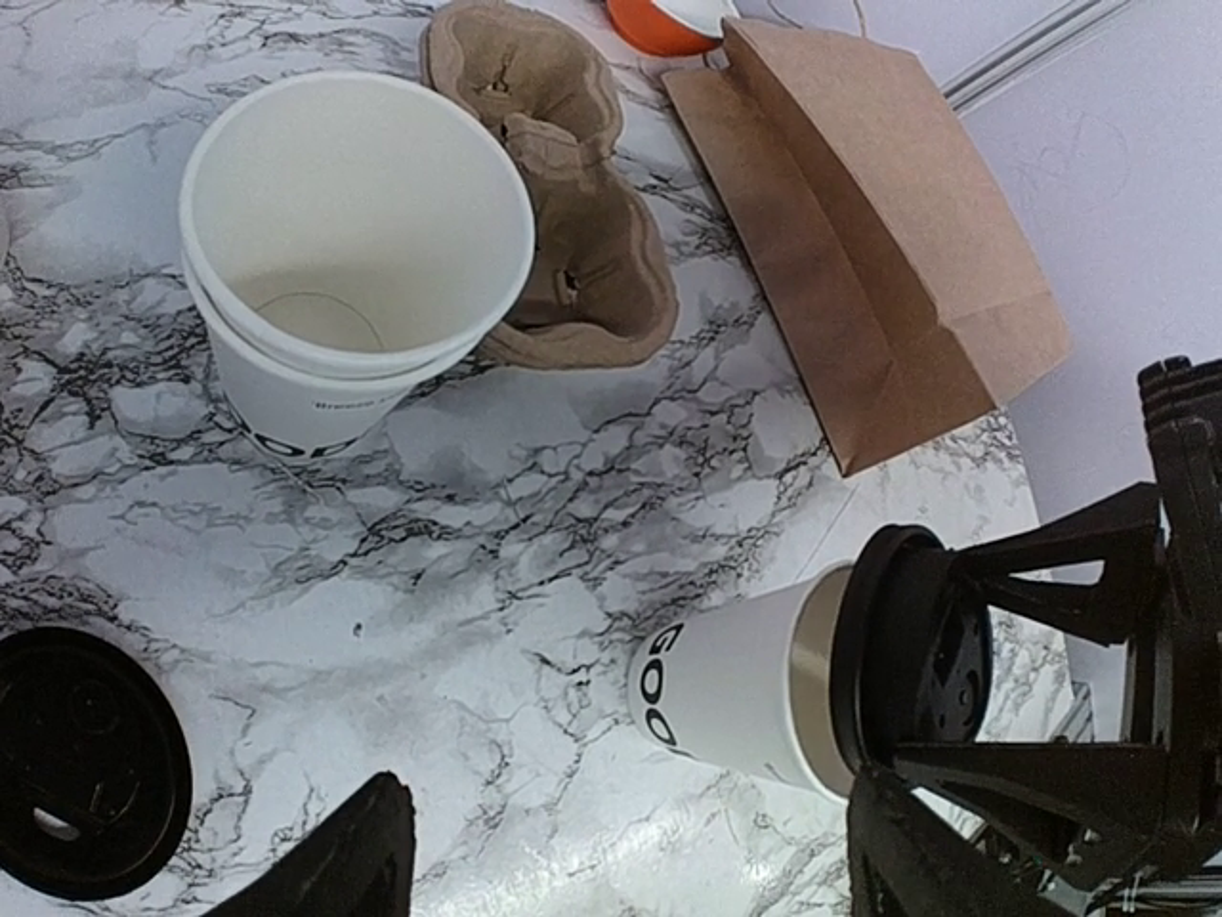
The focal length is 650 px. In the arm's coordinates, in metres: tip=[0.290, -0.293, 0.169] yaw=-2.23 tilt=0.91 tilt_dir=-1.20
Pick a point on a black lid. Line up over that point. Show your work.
Black lid: pixel (913, 629)
Going straight down, the gripper lands at: (392, 725)
Error right in the picture ~ 0.099 m
Error up in the picture ~ 0.030 m
Picture right, in the arm's axes = (cos(yaw), sin(yaw)) = (cos(-2.23), sin(-2.23)) = (-0.612, -0.790)
Picture up, in the arm's axes = (-sin(yaw), cos(yaw)) = (0.790, -0.612)
Move = error right * picture right + error up * picture up = 0.099 * (-0.612, -0.790) + 0.030 * (0.790, -0.612) = (-0.037, -0.097) m
Goal = tip + move = (0.290, -0.293) + (-0.037, -0.097) = (0.253, -0.390) m
Length of the move = sqrt((-0.037)**2 + (-0.097)**2) = 0.104 m
Lined up before the move (within 0.02 m)? 0.104 >= 0.02, so no
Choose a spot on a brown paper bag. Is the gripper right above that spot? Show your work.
Brown paper bag: pixel (892, 258)
Going straight down, the gripper lands at: (392, 725)
Error right in the picture ~ 0.229 m
Error up in the picture ~ 0.240 m
Picture right, in the arm's axes = (cos(yaw), sin(yaw)) = (cos(-2.23), sin(-2.23)) = (-0.612, -0.790)
Picture up, in the arm's axes = (-sin(yaw), cos(yaw)) = (0.790, -0.612)
Move = error right * picture right + error up * picture up = 0.229 * (-0.612, -0.790) + 0.240 * (0.790, -0.612) = (0.049, -0.328) m
Goal = tip + move = (0.290, -0.293) + (0.049, -0.328) = (0.339, -0.621) m
Length of the move = sqrt(0.049**2 + (-0.328)**2) = 0.332 m
Lined up (within 0.02 m)? 0.332 >= 0.02, so no
